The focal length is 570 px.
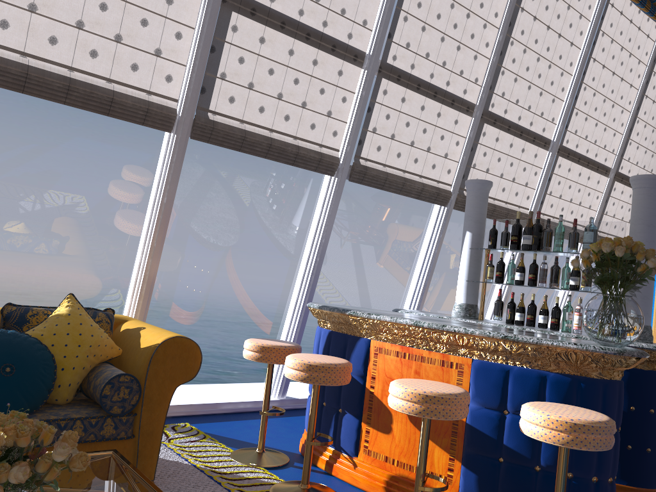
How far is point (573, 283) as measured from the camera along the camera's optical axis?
3.96m

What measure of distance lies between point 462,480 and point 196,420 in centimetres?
238

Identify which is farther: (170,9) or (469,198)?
(469,198)

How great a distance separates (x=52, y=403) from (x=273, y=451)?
1548mm

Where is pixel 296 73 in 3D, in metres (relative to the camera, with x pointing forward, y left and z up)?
(4.52, 0.35, 1.42)

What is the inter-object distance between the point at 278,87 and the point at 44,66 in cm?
165

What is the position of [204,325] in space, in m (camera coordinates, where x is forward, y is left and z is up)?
(24.99, 5.96, -3.21)

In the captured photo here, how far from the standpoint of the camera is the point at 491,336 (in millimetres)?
2993

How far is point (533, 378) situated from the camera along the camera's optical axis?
9.61 ft

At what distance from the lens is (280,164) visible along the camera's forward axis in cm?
2634

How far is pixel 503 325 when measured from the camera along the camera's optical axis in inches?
161

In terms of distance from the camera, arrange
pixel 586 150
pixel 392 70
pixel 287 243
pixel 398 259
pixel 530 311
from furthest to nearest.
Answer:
pixel 398 259 > pixel 287 243 > pixel 586 150 > pixel 392 70 > pixel 530 311

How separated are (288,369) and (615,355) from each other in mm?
1695

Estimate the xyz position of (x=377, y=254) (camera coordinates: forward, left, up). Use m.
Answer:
(27.61, -1.82, -0.13)

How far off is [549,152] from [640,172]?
92.1 inches

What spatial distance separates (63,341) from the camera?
2.96 meters

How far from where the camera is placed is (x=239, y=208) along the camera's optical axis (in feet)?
83.4

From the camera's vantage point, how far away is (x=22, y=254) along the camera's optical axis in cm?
2181

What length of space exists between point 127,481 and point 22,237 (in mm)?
22670

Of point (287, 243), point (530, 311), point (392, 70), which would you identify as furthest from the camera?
point (287, 243)

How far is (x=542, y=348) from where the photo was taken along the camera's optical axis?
288cm

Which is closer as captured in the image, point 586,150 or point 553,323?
point 553,323

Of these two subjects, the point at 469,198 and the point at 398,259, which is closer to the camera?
the point at 469,198
